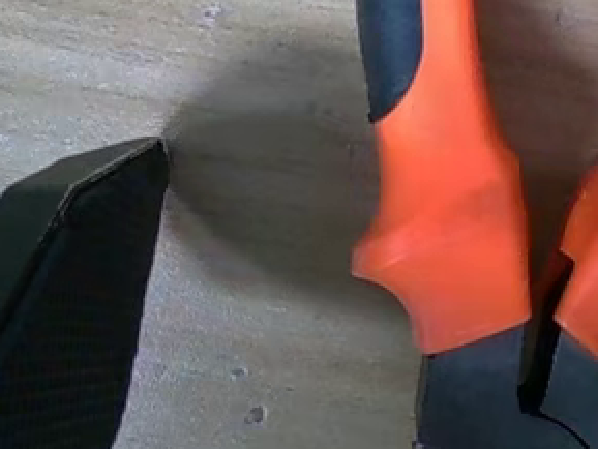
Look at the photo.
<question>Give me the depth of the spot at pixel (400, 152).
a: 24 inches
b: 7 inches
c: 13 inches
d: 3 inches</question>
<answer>d</answer>
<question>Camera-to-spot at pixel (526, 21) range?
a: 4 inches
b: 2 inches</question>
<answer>a</answer>
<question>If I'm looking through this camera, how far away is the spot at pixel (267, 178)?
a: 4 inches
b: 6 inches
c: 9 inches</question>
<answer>a</answer>
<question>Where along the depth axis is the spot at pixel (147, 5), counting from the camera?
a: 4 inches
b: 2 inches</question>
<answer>a</answer>
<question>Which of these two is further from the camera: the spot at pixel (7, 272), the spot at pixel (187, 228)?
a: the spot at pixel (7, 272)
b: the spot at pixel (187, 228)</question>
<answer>b</answer>
